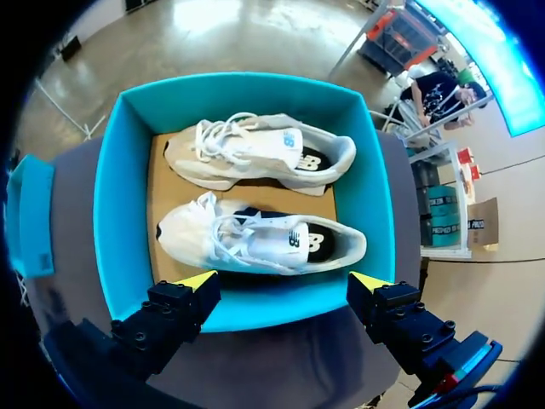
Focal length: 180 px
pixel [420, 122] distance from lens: 0.926 m.
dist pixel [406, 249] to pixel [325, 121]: 0.386 m.
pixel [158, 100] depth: 0.174 m.
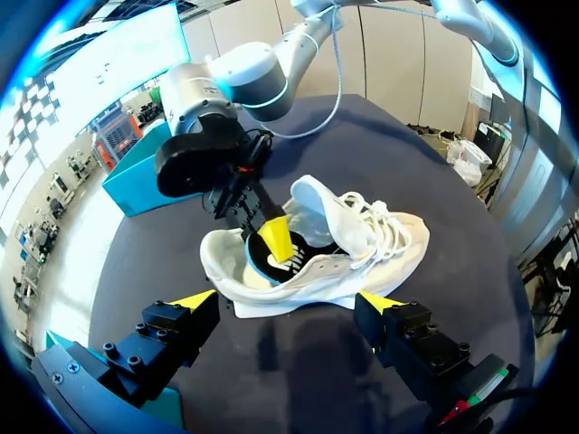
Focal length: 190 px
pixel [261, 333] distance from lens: 0.215 m.
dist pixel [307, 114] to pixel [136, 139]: 3.065 m.
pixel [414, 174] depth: 0.353 m.
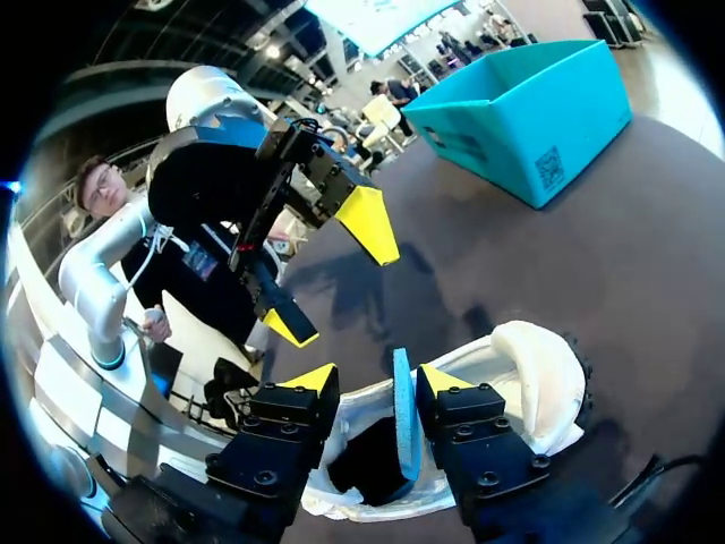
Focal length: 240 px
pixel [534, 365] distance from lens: 0.070 m.
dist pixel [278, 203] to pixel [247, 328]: 0.742 m.
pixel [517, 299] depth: 0.203 m.
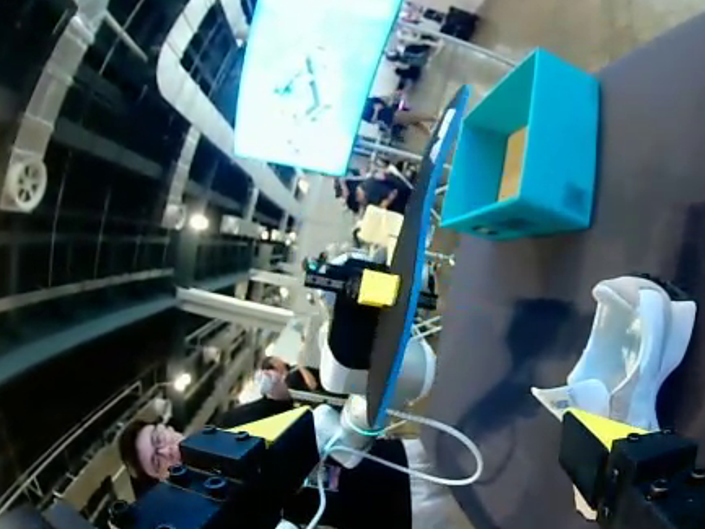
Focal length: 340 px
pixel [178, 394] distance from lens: 5.727 m.
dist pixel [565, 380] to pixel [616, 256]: 0.205 m.
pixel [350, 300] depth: 0.346 m.
